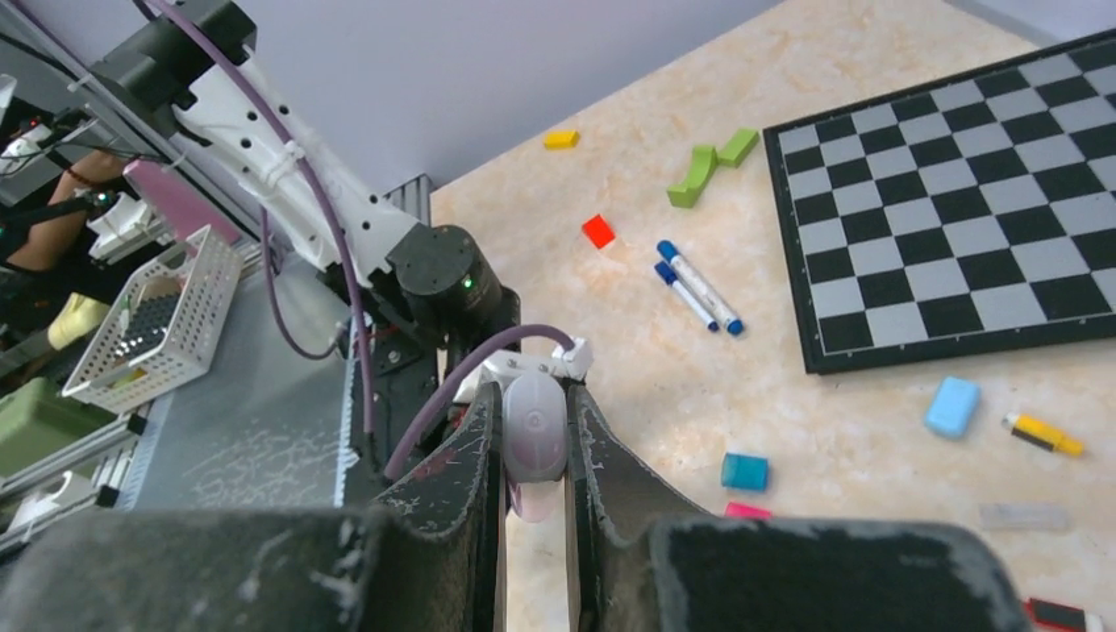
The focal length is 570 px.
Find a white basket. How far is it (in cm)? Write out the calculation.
Pixel: (109, 385)
Endpoints: (116, 412), (220, 237)
Size in pixels = sqrt((220 - 116)^2 + (412 - 237)^2) = 204 px
Actual size ≈ 32.4 cm
Depth = focal length * actual size / size in pixels = 570 * 32.4 / 204 = 90.5 cm
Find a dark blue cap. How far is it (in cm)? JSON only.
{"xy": [663, 269], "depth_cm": 58.1}
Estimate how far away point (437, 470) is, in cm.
9.0
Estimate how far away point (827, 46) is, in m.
0.699
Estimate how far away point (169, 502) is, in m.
0.718
